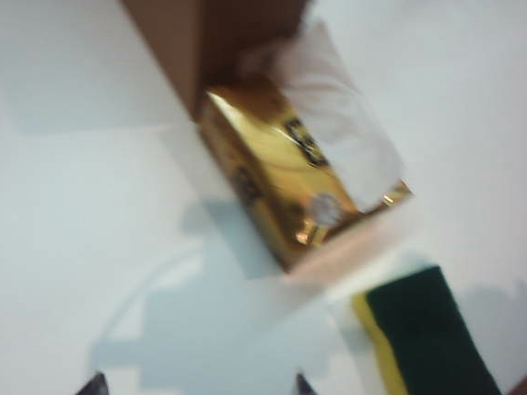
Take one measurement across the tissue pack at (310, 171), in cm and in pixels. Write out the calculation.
True size ≈ 12.8 cm
Endpoints: (252, 77), (345, 228)
Size in pixels = √((345 - 252)² + (228 - 77)²) = 177 px
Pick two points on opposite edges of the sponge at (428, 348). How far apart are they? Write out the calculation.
True size ≈ 7.2 cm
Endpoints: (381, 371), (467, 329)
Size in pixels = √((467 - 381)² + (371 - 329)²) = 96 px
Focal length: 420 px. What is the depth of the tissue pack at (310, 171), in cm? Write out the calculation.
Distance from the camera = focal length × true size / size in pixels = 420 × 12.8 / 177 = 30.4 cm
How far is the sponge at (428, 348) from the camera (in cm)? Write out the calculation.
Distance from the camera = focal length × true size / size in pixels = 420 × 7.2 / 96 = 31.5 cm
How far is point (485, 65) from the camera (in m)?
0.441
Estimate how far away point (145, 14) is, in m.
0.326
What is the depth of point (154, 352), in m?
0.290
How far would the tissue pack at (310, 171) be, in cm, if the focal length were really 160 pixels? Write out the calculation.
Distance from the camera = focal length × true size / size in pixels = 160 × 12.8 / 177 = 11.6 cm
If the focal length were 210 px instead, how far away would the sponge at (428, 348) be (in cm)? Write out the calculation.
Distance from the camera = focal length × true size / size in pixels = 210 × 7.2 / 96 = 15.8 cm
